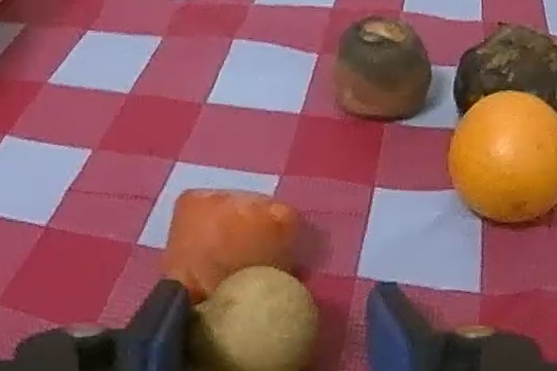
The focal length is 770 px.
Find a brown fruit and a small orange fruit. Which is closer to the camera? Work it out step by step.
Brown fruit: pixel (380, 71), depth ≈ 22.0 cm
Small orange fruit: pixel (512, 145), depth ≈ 17.9 cm
Depths: 17.9 < 22.0
Closer to the camera: small orange fruit
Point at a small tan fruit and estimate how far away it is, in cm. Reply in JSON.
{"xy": [255, 326], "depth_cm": 13.5}
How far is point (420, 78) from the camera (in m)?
0.223
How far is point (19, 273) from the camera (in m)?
0.181
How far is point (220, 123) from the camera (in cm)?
22.9
